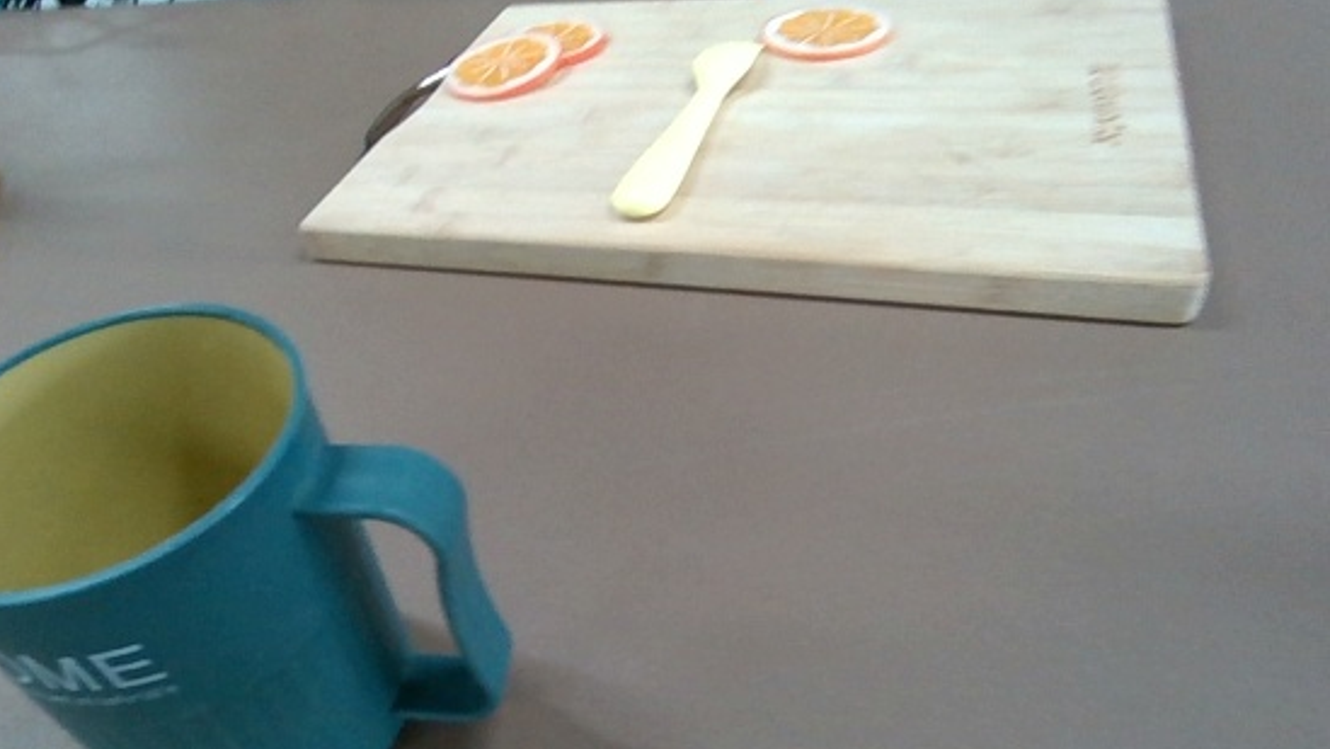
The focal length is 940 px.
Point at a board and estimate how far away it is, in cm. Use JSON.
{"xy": [822, 132], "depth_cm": 37.8}
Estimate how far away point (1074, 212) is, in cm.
31.6
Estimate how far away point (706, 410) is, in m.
0.300
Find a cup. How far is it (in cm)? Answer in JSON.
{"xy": [144, 568], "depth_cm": 15.2}
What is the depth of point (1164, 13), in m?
0.407
